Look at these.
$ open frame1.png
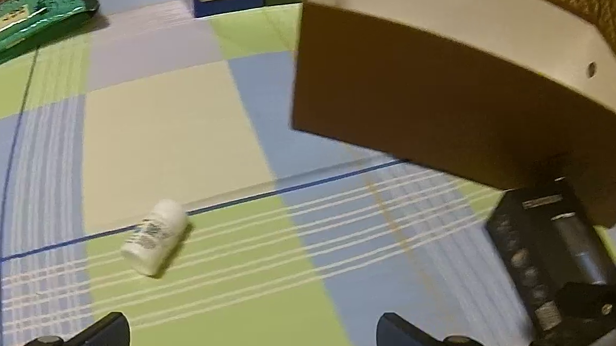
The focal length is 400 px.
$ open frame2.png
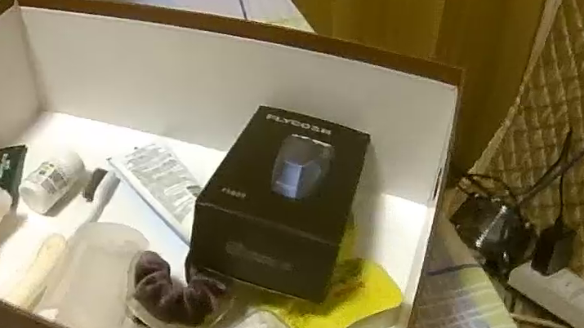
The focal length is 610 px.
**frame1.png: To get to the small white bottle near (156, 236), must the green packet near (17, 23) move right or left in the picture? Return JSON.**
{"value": "right"}

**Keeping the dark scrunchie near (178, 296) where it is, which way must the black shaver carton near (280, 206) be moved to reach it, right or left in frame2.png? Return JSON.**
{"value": "left"}

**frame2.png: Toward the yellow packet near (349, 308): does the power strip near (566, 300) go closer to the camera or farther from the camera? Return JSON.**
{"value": "closer"}

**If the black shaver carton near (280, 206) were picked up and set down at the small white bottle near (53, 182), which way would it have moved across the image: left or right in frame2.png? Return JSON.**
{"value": "left"}

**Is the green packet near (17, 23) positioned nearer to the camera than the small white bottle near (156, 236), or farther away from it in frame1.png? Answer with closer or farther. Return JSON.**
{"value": "farther"}

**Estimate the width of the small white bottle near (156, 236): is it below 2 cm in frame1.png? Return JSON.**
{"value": false}

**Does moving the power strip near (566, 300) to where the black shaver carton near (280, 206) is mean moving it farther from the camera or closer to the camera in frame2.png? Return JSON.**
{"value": "closer"}

